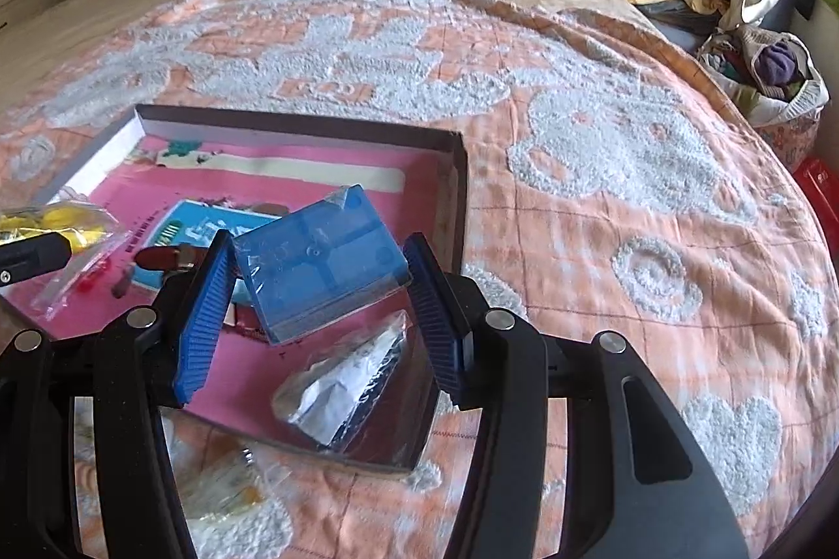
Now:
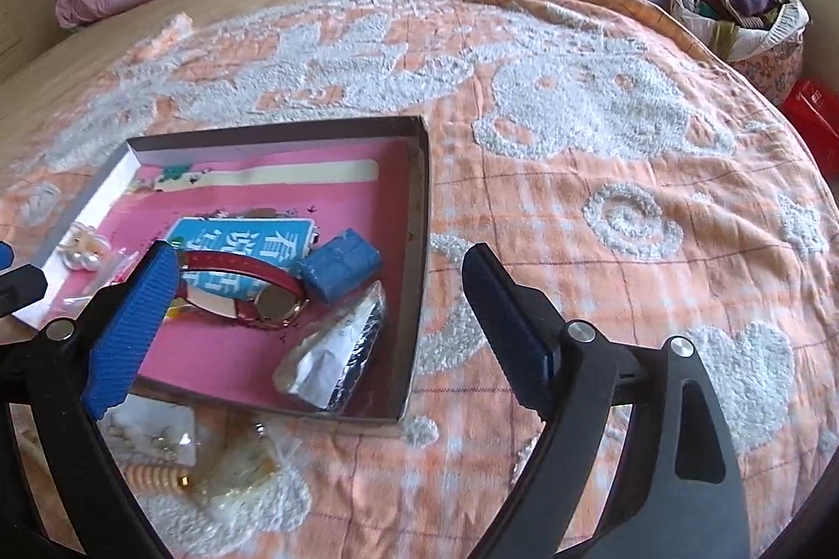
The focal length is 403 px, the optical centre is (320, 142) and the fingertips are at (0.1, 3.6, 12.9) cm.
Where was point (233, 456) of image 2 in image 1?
[212, 478]
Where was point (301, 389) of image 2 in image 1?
[302, 420]
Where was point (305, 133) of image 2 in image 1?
[329, 129]
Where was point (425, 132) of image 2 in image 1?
[464, 150]
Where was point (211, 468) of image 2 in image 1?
[185, 487]
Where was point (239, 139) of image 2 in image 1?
[256, 124]
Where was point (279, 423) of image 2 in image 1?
[270, 450]
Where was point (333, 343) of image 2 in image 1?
[346, 374]
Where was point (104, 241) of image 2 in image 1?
[95, 212]
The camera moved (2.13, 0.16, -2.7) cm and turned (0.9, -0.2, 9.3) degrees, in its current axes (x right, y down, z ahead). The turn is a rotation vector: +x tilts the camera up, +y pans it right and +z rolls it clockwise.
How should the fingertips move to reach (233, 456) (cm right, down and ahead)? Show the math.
Same point in image 1: (212, 478)
Lens distortion: too large to triangulate
Depth: about 15.7 cm
Right of the camera: about -4.5 cm
Down from the camera: about 16.3 cm
Offset = (right, down, depth) - fingertips = (-4.5, 16.3, 15.7) - (0.1, 3.6, 12.9) = (-4.6, 12.7, 2.8) cm
Between the fingers? no
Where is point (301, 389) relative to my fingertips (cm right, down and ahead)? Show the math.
Same point in image 1: (302, 420)
Lens distortion: too large to triangulate
Depth: about 16.5 cm
Right of the camera: about -0.9 cm
Down from the camera: about 11.8 cm
Offset = (right, down, depth) - fingertips = (-0.9, 11.8, 16.5) - (0.1, 3.6, 12.9) = (-1.0, 8.2, 3.6) cm
Between the fingers? no
